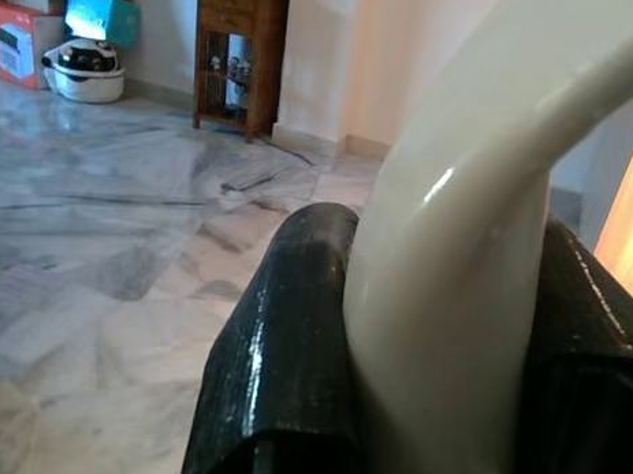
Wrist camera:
Distance of point 481,399 from the lens?
(A) 5.9 cm
(B) 3.2 cm
=> (A) 5.9 cm
What distance separates point 107,467 from the camera?
(A) 55.5 cm
(B) 170.0 cm
(C) 97.2 cm
(D) 31.7 cm
=> (C) 97.2 cm
Estimate the distance that separates point 107,467 and point 624,302.
(A) 106.2 cm
(B) 68.9 cm
(C) 44.7 cm
(D) 163.6 cm
=> (A) 106.2 cm
What's the distance to point 624,302 from the camera position?
(A) 6.6 cm
(B) 12.1 cm
=> (A) 6.6 cm
Is point 99,361 at less than 200 cm from the camera?
(A) No
(B) Yes
=> (B) Yes
How far back from the lens is point 506,417?
(A) 6.2 cm
(B) 12.1 cm
(C) 23.8 cm
=> (A) 6.2 cm
I'd like the distance from the camera to point 69,373.
(A) 116.0 cm
(B) 175.6 cm
(C) 402.3 cm
(D) 265.8 cm
=> (A) 116.0 cm
Is point 88,392 out past 150 cm from the camera?
(A) No
(B) Yes
=> (A) No
